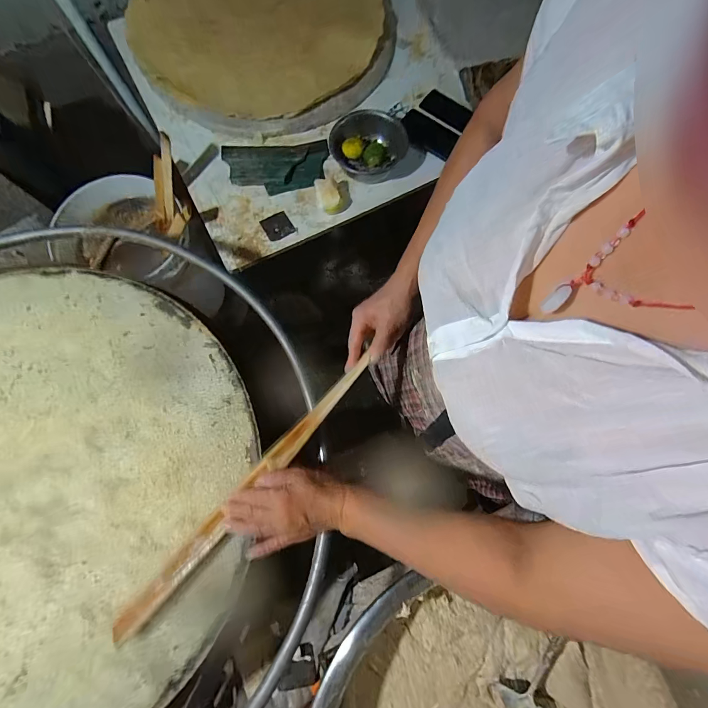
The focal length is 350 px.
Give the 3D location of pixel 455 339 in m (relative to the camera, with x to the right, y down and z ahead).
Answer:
(0.080, -0.012, 0.275)

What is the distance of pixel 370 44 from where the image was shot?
120.4cm

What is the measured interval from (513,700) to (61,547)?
0.659 meters

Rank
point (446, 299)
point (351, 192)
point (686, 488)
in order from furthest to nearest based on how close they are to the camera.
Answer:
1. point (351, 192)
2. point (446, 299)
3. point (686, 488)

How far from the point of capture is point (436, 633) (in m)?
0.546

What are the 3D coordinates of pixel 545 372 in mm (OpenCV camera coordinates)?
(118, 11, 217)

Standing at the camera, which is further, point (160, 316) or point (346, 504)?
point (160, 316)

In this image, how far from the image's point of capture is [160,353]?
51.6 centimetres

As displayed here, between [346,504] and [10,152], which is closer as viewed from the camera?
[346,504]

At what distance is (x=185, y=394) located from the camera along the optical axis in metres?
0.500

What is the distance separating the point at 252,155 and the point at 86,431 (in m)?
0.667

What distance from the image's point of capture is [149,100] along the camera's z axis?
853 millimetres

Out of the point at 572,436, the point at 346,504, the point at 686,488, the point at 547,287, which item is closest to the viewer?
the point at 686,488

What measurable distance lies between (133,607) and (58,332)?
0.388 metres

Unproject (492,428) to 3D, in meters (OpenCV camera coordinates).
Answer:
(0.097, 0.052, 0.248)

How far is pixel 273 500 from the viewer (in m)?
0.426

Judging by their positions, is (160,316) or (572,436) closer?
(572,436)

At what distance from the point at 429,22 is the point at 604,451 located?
3.783 feet

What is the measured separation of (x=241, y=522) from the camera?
1.409 ft

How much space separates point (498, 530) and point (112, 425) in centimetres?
49.9

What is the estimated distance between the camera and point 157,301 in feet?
1.745

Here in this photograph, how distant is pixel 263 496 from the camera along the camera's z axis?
43.2 cm

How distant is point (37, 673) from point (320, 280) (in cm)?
124.2
